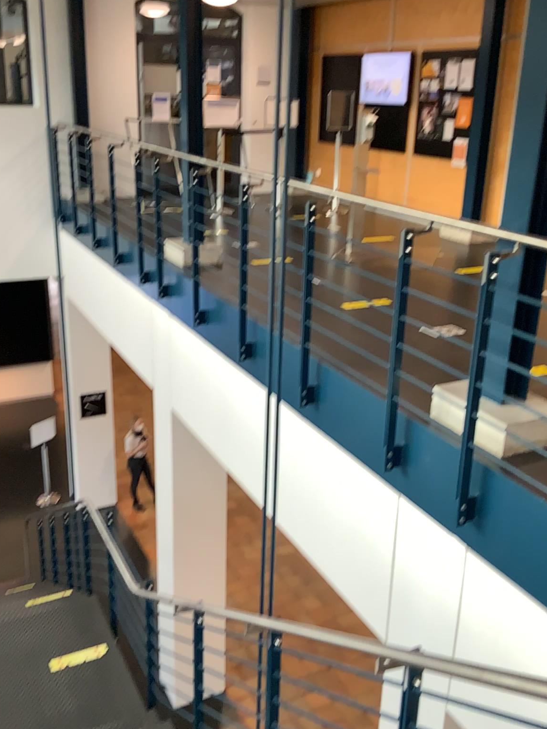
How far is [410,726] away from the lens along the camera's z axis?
228 cm

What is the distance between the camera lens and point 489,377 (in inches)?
128

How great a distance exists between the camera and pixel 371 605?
421cm

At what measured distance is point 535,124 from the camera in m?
3.09

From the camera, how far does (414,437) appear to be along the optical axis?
368 centimetres

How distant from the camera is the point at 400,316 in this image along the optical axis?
3421 mm

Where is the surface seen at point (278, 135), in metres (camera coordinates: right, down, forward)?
(0.02, -0.78, 2.57)

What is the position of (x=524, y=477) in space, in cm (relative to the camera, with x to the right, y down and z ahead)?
(103, 46, 311)

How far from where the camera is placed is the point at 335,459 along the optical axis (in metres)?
4.43

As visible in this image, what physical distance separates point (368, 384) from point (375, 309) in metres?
0.73

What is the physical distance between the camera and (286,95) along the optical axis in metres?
2.54

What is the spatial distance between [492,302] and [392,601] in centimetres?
185

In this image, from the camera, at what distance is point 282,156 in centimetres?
259

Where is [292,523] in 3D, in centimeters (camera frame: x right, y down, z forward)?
(13, 104, 497)
